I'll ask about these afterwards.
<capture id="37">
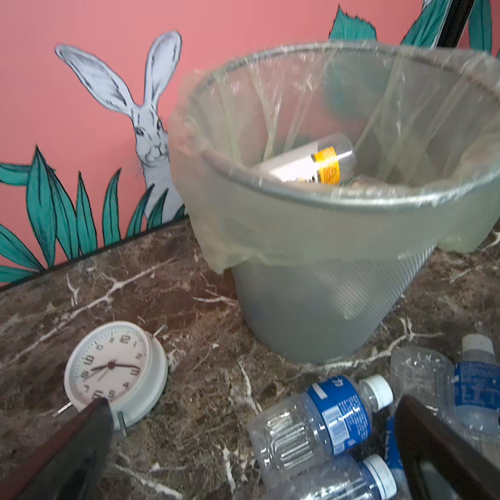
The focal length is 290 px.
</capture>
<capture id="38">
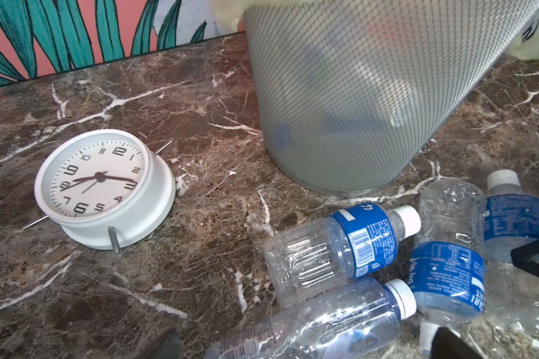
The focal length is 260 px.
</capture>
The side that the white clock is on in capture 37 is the left.
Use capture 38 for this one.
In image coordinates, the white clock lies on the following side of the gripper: left.
